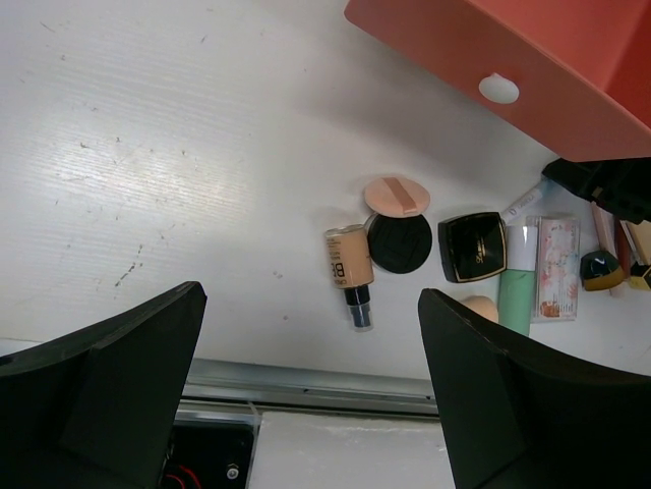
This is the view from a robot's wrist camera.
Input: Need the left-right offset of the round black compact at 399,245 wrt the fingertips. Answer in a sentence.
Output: It comes to 2.8 inches right.
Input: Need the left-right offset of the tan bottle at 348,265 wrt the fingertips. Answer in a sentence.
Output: It comes to 1.0 inches right.
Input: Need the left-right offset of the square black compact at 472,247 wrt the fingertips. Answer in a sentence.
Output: It comes to 5.9 inches right.
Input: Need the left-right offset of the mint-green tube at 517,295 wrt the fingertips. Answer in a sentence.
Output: It comes to 7.9 inches right.
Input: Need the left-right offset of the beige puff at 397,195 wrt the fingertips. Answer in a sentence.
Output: It comes to 2.7 inches right.
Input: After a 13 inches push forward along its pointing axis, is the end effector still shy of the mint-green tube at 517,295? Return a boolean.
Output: false
